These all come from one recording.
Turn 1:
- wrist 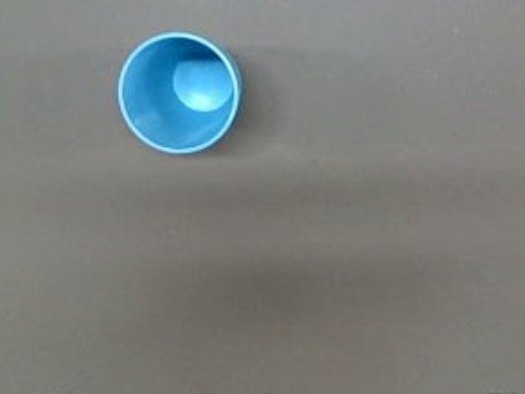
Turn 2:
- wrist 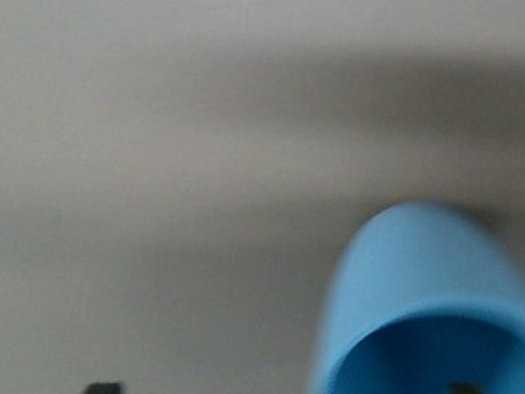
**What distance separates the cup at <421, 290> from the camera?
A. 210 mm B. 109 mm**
A

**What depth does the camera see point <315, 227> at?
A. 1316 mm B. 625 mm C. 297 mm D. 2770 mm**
C

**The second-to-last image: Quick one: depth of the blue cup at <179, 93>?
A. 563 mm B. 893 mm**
A

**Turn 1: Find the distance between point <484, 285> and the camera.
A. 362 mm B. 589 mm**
B

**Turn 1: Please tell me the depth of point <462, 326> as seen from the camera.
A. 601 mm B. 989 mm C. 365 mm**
A

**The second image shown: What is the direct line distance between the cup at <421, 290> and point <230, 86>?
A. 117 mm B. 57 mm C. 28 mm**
A

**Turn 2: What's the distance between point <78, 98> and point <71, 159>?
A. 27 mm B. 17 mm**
A

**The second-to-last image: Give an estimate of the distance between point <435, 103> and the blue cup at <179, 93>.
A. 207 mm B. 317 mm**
A

